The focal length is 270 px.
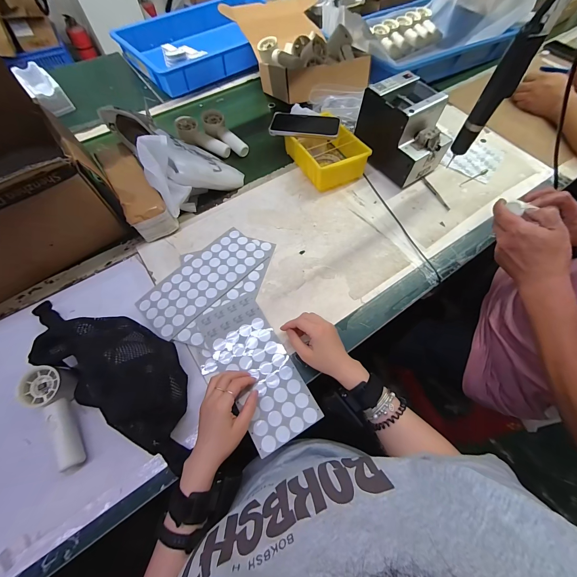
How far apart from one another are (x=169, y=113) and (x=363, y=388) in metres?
0.91

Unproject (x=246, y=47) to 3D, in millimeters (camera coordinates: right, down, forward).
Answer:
(-130, -750, 832)

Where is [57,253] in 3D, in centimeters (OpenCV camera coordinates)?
(-44.6, -6.7, 51.6)

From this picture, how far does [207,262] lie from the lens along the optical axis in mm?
537

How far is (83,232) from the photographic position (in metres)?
0.53

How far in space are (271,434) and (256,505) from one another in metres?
0.12

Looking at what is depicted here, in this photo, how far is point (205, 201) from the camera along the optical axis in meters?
0.63

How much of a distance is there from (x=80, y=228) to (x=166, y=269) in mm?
180

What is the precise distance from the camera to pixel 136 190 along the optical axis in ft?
1.68

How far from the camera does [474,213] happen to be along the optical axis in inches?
23.66

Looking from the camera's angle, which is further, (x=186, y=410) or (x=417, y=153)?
(x=417, y=153)

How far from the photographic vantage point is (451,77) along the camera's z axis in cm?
86.8

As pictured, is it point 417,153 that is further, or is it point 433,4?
point 433,4

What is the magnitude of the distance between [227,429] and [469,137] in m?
0.68

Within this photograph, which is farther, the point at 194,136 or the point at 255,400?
the point at 194,136

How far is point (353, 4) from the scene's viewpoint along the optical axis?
3.164ft

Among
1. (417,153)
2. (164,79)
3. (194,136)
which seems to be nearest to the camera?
(417,153)

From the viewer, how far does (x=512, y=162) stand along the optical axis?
67.3 centimetres

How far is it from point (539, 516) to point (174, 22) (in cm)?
143.3

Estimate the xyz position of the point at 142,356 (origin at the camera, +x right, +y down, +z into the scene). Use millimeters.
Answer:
(-211, 99, 386)

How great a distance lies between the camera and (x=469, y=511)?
0.641ft

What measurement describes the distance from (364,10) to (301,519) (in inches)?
57.29

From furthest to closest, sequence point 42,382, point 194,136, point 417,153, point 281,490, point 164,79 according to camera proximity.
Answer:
point 164,79 > point 194,136 > point 417,153 > point 42,382 > point 281,490
